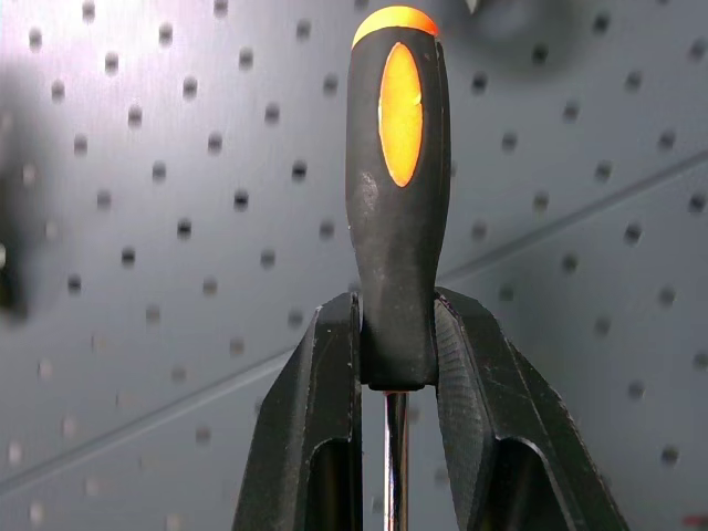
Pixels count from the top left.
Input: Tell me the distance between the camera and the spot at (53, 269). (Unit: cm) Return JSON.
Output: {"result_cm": 19.9}
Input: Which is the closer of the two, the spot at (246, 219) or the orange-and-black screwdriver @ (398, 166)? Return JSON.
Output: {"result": "orange-and-black screwdriver @ (398, 166)"}
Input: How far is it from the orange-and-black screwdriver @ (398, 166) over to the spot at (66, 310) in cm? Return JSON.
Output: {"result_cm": 18.2}
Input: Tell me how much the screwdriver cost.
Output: I can't tell the screwdriver's price from the photo.
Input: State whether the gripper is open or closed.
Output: Closed on a screwdriver handle
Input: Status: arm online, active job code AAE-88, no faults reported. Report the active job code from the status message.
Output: The active job code is AAE-88.
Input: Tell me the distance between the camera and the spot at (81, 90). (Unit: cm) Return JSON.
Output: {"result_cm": 20.2}
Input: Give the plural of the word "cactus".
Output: Cacti or cactuses
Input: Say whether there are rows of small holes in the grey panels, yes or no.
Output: Yes, the grey panels have rows of small holes.
